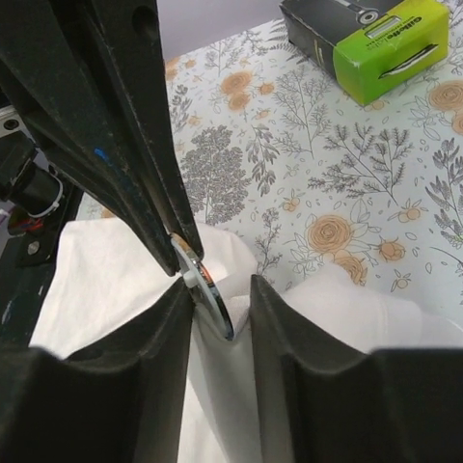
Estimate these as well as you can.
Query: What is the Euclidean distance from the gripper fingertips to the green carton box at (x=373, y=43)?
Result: 331 millimeters from the fingertips.
